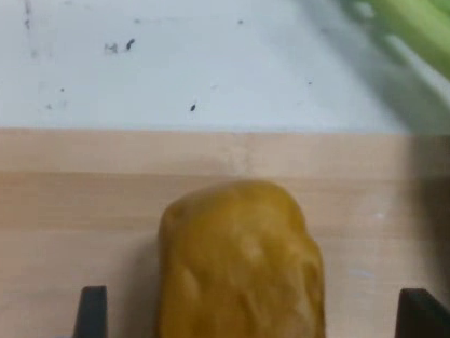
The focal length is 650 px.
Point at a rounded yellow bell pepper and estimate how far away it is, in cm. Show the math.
Position in the image: (241, 332)
Edge pixels: (160, 298), (323, 292)
Apparent size = sqrt((323 - 160)**2 + (298 - 292)**2) = 163 px
Real size ~ 5.2 cm
Depth = focal length * real size / apparent size = 650 * 5.2 / 163 = 20.7 cm
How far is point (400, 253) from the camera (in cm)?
26.1
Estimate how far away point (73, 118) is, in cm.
29.5
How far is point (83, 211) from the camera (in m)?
0.272
